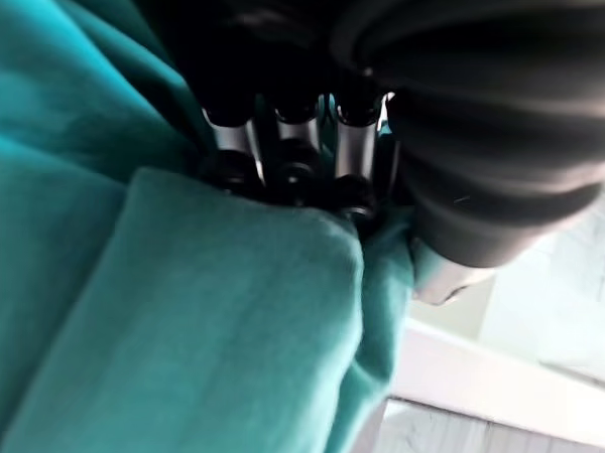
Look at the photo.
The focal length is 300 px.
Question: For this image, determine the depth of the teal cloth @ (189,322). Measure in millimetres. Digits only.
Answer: 82

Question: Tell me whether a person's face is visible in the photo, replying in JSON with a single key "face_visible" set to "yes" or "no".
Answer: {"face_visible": "no"}

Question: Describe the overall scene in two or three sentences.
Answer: A black robotic hand or gripper with shiny metallic segments reaches in from the top of the view, up against a large piece of teal fabric. The fabric is folded and fills the left and lower middle of the image. On the right, behind the gripper, there are pale, brightly lit surfaces.

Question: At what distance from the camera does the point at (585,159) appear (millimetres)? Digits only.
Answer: 54

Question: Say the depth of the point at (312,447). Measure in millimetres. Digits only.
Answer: 80

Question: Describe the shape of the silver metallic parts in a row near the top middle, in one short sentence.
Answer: They are short, straight and roughly cylindrical.

